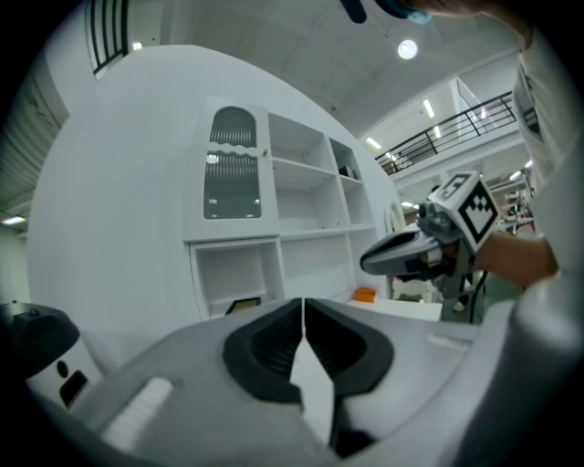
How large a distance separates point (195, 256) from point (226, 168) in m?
0.31

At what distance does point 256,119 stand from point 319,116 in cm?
126.9

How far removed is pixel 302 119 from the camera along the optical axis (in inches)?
45.25

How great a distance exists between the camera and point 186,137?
41.7cm

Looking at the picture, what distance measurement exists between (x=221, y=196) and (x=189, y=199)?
10.0 centimetres

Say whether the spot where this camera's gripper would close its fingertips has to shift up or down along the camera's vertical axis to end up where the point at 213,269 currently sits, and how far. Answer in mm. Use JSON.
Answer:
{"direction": "down", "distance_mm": 118}

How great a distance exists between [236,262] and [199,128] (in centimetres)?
59.3

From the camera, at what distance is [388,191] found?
2.01m

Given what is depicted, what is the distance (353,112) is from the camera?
3697mm

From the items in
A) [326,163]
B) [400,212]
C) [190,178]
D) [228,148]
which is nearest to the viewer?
[190,178]

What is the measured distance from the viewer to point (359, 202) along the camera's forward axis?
982 mm

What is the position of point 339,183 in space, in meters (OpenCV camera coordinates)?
(0.264, -0.293, 0.793)

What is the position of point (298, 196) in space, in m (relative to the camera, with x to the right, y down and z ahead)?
(0.016, -0.240, 0.916)

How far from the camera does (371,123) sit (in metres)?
3.38

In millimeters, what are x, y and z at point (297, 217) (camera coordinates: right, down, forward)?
(10, -92, 879)

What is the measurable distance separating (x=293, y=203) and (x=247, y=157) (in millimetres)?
448

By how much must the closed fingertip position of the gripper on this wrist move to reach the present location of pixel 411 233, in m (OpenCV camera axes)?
(0.172, -0.050, 0.068)

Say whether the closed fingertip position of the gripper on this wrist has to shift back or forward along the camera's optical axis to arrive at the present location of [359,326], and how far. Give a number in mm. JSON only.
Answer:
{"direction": "back", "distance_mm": 50}

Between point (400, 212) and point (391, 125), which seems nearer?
point (400, 212)

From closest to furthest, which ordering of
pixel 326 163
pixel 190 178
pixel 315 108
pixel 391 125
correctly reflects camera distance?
pixel 190 178 < pixel 326 163 < pixel 315 108 < pixel 391 125

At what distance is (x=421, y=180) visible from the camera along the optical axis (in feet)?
8.45

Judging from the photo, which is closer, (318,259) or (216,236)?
(216,236)

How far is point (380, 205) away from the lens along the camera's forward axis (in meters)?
1.64

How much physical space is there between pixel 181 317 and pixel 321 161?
1.07 metres

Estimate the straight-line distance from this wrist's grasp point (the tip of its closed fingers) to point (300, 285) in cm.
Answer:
73.0

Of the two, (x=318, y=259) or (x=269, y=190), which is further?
(x=318, y=259)

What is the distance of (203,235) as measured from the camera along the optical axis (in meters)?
0.36
